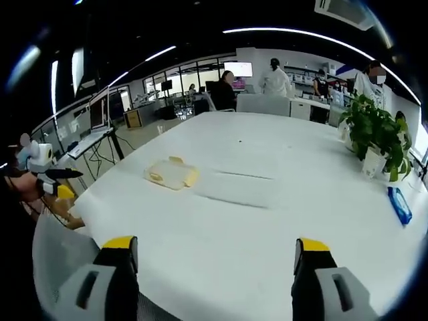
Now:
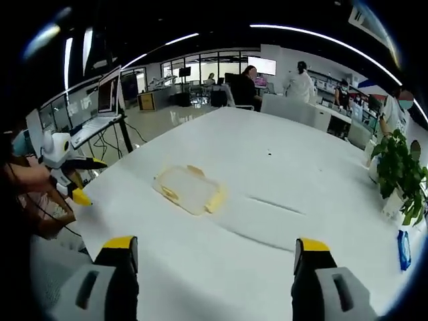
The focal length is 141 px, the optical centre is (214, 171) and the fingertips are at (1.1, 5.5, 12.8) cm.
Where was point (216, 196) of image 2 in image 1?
[193, 174]
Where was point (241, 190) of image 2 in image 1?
[214, 169]
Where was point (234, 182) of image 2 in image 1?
[208, 164]
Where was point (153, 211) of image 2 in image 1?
[143, 192]
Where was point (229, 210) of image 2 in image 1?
[204, 183]
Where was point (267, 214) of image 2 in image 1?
[237, 182]
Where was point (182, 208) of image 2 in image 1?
[166, 187]
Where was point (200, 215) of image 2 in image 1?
[180, 189]
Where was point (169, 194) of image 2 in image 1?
[155, 178]
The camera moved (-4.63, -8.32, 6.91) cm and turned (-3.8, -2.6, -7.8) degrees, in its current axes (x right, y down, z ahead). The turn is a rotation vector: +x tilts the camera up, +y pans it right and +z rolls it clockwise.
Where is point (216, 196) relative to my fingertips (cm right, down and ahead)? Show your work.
Match in image 1: (193, 174)
Lens distortion: small
Corrected for the turn = (193, 174) rotated by (3.8, 2.6, 7.8) degrees = (200, 162)
Parallax in y = 162 - 196 = -34 px
Pixels from centre = 162 - 171 = -9 px
Depth = (focal length * move down - pixels from centre * move ahead) / parallax = (141 * (-8.32) - (-9) * 6.91) / (-34) = (-1173.12 - (-62.19)) / (-34) = -1110.93 / (-34) = 32.7 cm
Right of the camera = (x - centre x) * depth / focal length = (216 - 214) * 32.7 / 141 = 0.5 cm
Down from the camera = (y - centre y) * depth / focal length = (196 - 171) * 32.7 / 141 = 5.8 cm
Offset = (right, down, depth) - fingertips = (0.5, 5.8, 32.7) - (1.1, 5.5, 12.8) = (-0.6, 0.3, 19.9) cm
Would the fingertips close on that exact spot? no
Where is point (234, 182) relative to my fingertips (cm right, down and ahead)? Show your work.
Match in image 1: (208, 164)
Lens distortion: small
Corrected for the turn = (208, 164) rotated by (3.8, 2.6, 7.8) degrees = (216, 154)
Parallax in y = 154 - 182 = -28 px
Pixels from centre = 154 - 171 = -17 px
Depth = (focal length * move down - pixels from centre * move ahead) / parallax = (141 * (-8.32) - (-17) * 6.91) / (-28) = (-1173.12 - (-117.47)) / (-28) = -1055.65 / (-28) = 37.7 cm
Right of the camera = (x - centre x) * depth / focal length = (234 - 214) * 37.7 / 141 = 5.3 cm
Down from the camera = (y - centre y) * depth / focal length = (182 - 171) * 37.7 / 141 = 2.9 cm
Offset = (right, down, depth) - fingertips = (5.3, 2.9, 37.7) - (1.1, 5.5, 12.8) = (4.2, -2.6, 24.9) cm
Would the fingertips close on that exact spot? no
